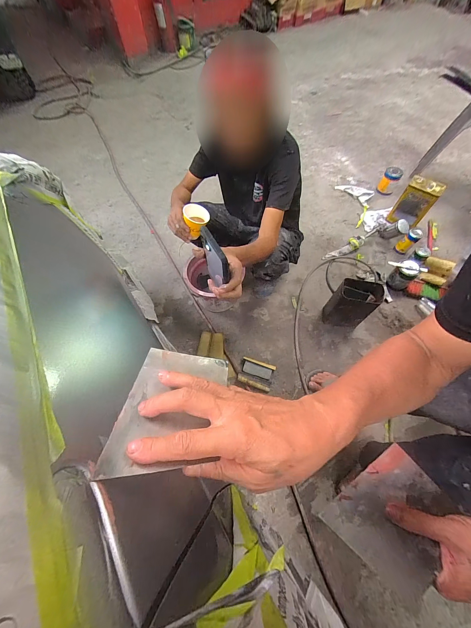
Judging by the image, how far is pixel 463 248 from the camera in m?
1.35

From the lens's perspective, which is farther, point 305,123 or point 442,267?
point 305,123

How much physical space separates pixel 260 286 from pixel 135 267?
0.69m

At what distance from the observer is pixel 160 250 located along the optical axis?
1420 mm

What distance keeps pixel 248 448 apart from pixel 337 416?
0.09 metres

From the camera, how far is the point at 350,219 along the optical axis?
151.8 cm

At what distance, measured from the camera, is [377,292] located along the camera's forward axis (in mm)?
1034

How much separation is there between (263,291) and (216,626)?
3.809 feet

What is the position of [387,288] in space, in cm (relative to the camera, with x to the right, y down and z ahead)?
(77.1, -13.0, 127.0)

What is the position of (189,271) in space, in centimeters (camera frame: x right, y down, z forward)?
(-20.4, -18.6, 110.8)

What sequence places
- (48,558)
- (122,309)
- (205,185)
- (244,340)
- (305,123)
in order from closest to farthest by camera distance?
(48,558) < (122,309) < (244,340) < (205,185) < (305,123)

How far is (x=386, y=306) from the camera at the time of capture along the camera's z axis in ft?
4.02

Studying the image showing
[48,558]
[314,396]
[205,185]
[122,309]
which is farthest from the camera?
[205,185]

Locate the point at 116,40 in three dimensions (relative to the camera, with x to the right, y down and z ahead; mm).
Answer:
(-861, -1989, 1819)

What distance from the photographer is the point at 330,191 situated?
1.66 metres

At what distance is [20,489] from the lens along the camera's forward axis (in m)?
0.15

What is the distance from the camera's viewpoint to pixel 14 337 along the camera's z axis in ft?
0.74

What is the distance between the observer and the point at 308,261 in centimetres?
137.0

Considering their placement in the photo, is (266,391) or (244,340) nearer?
(266,391)

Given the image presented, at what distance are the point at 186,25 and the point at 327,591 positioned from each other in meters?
3.35

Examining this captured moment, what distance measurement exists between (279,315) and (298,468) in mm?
1061

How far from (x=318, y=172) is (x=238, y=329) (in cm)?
134.0

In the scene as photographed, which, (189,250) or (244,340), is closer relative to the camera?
(244,340)
